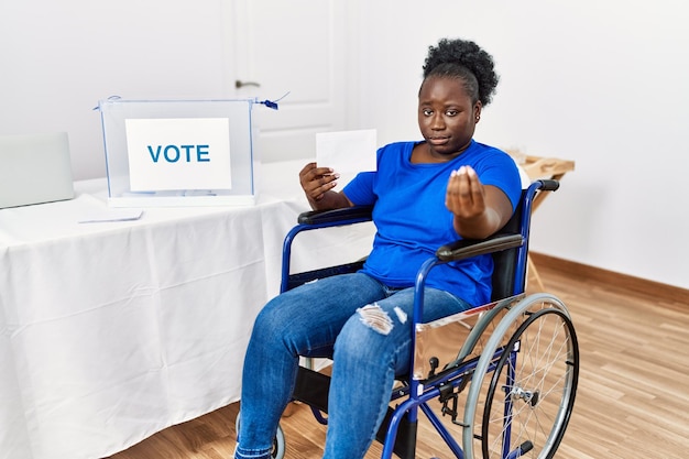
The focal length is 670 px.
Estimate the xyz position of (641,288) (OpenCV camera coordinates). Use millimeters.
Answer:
(1359, 272, 3090)

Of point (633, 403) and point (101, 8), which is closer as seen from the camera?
point (633, 403)

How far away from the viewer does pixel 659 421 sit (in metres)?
2.06

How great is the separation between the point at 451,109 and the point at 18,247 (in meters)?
1.01

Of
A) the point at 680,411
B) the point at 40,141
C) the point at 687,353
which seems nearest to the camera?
the point at 40,141

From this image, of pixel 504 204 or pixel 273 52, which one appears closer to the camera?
pixel 504 204

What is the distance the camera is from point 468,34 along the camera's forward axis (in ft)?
11.5

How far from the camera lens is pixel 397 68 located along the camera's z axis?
3850 mm

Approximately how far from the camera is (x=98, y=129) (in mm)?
2654

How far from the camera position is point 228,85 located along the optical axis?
3172mm

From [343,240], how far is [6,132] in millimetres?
1301

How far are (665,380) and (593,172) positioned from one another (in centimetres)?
116

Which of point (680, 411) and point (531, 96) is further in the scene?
point (531, 96)

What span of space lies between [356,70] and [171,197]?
2.25m

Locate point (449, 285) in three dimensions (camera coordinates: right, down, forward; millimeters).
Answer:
(236, 126, 1514)

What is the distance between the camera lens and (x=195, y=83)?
2.96 metres

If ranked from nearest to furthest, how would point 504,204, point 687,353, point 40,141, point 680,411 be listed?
point 504,204
point 40,141
point 680,411
point 687,353

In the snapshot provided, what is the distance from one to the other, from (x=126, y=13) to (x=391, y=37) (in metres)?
1.66

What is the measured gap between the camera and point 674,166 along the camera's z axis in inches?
114

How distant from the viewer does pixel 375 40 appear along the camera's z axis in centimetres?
386

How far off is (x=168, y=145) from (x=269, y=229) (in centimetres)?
35

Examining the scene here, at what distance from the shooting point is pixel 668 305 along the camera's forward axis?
2.97 meters

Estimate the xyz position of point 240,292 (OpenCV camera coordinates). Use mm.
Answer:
(-289, 174, 1875)
